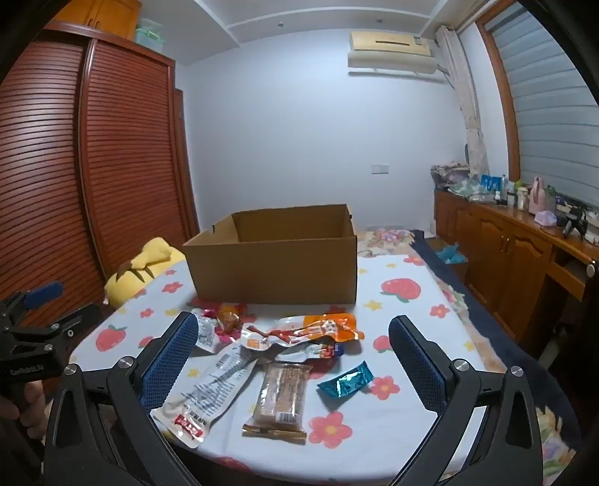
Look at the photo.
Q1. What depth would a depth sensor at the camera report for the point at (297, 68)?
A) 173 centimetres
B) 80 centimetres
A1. A

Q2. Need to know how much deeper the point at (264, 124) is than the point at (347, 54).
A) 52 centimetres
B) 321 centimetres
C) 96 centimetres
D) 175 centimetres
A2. A

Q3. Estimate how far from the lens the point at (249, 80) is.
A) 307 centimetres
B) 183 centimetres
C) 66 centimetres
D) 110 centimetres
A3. B

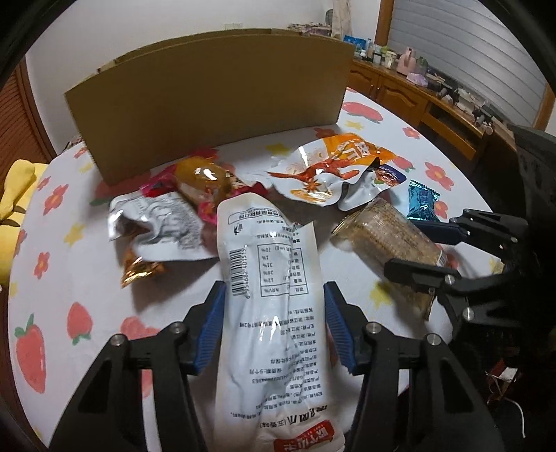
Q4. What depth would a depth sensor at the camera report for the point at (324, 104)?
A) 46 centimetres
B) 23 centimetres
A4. B

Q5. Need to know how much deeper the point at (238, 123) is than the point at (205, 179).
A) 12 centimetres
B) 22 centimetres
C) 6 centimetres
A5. C

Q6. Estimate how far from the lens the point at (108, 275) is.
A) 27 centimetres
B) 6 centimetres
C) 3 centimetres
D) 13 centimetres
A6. D

